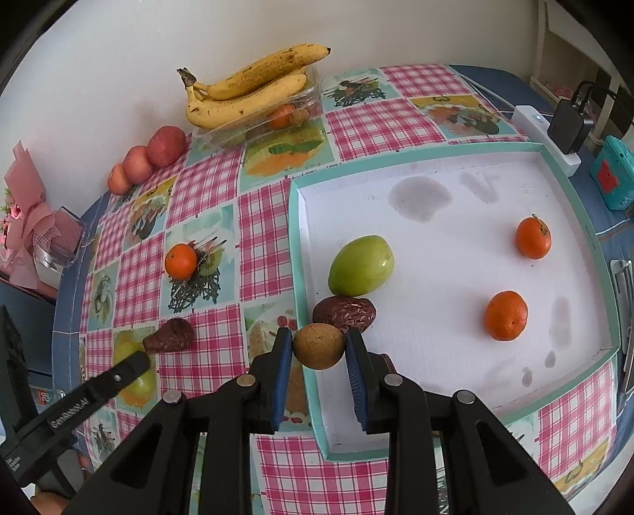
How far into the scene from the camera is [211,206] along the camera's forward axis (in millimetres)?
270

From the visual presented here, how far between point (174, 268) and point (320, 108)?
28.8 centimetres

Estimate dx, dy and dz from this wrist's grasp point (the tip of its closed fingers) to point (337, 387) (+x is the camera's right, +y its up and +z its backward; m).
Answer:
(0.015, -0.050, -0.039)

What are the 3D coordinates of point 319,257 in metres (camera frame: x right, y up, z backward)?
(0.003, 0.013, -0.208)

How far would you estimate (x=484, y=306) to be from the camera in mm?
156

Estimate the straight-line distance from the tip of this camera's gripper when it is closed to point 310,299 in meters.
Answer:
0.062

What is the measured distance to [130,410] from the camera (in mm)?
210

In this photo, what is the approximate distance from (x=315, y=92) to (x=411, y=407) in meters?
0.311

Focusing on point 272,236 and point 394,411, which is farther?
point 272,236

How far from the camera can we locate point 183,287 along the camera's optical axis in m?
0.247

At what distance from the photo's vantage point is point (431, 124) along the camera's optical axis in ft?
0.737

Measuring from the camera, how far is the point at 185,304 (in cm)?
23.7

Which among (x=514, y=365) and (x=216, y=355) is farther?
(x=216, y=355)

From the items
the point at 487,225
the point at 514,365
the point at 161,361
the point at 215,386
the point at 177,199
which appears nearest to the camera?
the point at 514,365

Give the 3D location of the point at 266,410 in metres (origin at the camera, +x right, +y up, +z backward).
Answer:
(-0.016, -0.044, -0.067)

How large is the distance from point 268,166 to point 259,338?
0.192 meters

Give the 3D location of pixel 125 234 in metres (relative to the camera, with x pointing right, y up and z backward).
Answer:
(-0.326, 0.065, -0.320)

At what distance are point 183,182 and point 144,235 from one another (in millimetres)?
101

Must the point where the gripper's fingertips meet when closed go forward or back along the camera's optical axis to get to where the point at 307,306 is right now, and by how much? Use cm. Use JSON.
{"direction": "forward", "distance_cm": 5.3}

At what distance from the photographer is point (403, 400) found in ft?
0.213

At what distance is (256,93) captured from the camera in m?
0.239

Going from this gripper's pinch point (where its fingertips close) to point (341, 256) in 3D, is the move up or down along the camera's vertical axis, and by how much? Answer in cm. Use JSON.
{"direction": "up", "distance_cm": 4.8}

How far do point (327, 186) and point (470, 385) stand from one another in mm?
211

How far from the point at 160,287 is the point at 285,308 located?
17.5 centimetres

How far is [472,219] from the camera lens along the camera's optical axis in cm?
18.0

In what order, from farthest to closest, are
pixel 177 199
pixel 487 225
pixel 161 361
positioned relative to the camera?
pixel 177 199 → pixel 161 361 → pixel 487 225

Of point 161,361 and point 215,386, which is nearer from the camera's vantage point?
point 215,386
